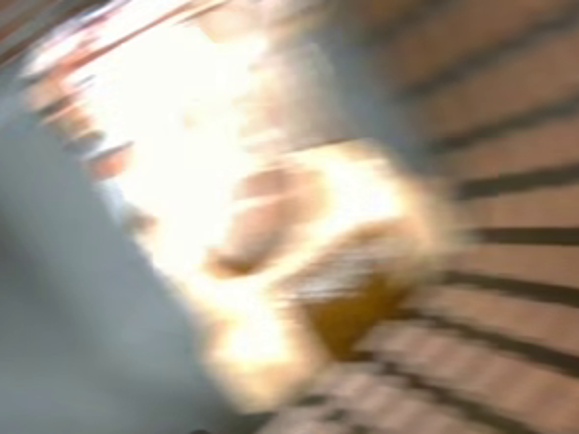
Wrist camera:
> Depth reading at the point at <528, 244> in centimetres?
~32.4 centimetres.
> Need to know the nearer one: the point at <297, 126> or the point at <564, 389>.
The point at <564, 389>.
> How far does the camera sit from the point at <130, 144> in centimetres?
~31.1 centimetres.
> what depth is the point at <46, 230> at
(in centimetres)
~31.7 centimetres.
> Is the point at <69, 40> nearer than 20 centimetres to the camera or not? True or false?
False.
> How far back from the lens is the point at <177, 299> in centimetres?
~33.5 centimetres.
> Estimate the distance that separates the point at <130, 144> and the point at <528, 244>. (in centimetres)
~20.4 centimetres.
